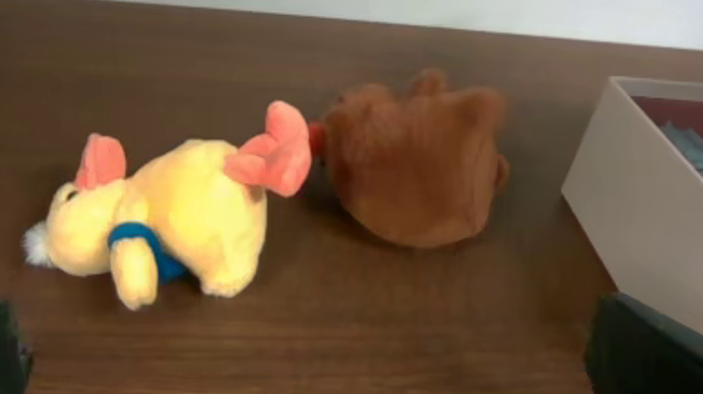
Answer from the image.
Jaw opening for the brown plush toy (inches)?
4

